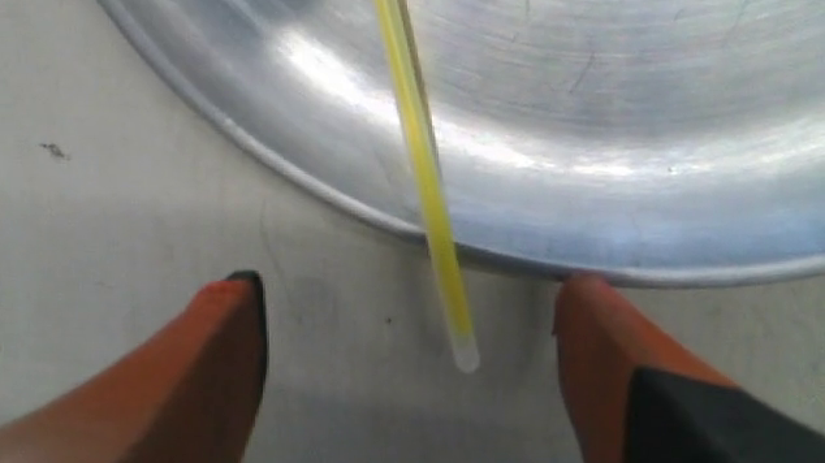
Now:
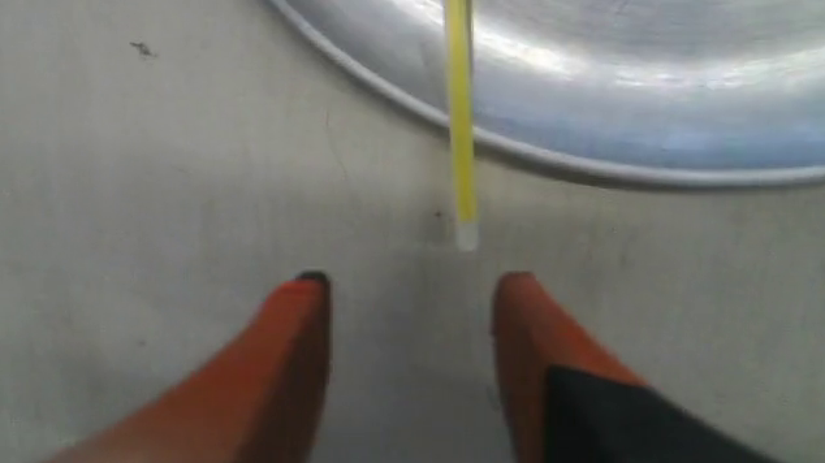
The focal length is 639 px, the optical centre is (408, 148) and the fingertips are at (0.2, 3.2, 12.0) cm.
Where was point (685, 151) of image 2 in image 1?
[650, 247]
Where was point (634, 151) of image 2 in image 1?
[595, 248]
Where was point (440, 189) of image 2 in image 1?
[390, 294]
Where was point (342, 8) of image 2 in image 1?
[279, 107]
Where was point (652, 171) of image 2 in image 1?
[617, 269]
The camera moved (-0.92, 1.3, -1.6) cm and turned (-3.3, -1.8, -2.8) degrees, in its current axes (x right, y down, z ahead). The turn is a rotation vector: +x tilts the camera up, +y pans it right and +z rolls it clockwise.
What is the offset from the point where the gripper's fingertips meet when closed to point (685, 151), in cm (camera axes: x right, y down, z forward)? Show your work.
Match in image 1: (650, 247)
Lens distortion: small
Without the rotation = (650, 247) rotated by (3.3, 1.8, 2.8) degrees = (667, 223)
Disparity in y = 223 - 151 = 72 px
Pixels from centre = 223 - 148 = 75 px
Depth = (focal length × move down - pixels from centre × move ahead) / disparity = (639 × 1.3 - 75 × (-1.6)) / 72 = (830.7 - (-120)) / 72 = 950.7 / 72 = 13.2 cm
Right of the camera = (x - centre x) × depth / focal length = (685 - 408) × 13.2 / 639 = 5.7 cm
Down from the camera = (y - centre y) × depth / focal length = (151 - 148) × 13.2 / 639 = 0.1 cm
Offset = (right, down, depth) - fingertips = (5.7, 0.1, 13.2) - (0.2, 3.2, 12.0) = (5.5, -3.1, 1.2) cm
Between the fingers? no
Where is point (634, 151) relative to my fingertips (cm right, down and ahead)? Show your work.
Match in image 1: (595, 248)
Lens distortion: small
Without the rotation = (595, 248) rotated by (3.3, 1.8, 2.8) degrees = (611, 221)
Disparity in y = 221 - 151 = 70 px
Pixels from centre = 221 - 148 = 73 px
Depth = (focal length × move down - pixels from centre × move ahead) / disparity = (639 × 1.3 - 73 × (-1.6)) / 70 = (830.7 - (-116.8)) / 70 = 947.5 / 70 = 13.5 cm
Right of the camera = (x - centre x) × depth / focal length = (634 - 408) × 13.5 / 639 = 4.8 cm
Down from the camera = (y - centre y) × depth / focal length = (151 - 148) × 13.5 / 639 = 0.1 cm
Offset = (right, down, depth) - fingertips = (4.8, 0.1, 13.5) - (0.2, 3.2, 12.0) = (4.6, -3.1, 1.5) cm
Between the fingers? no
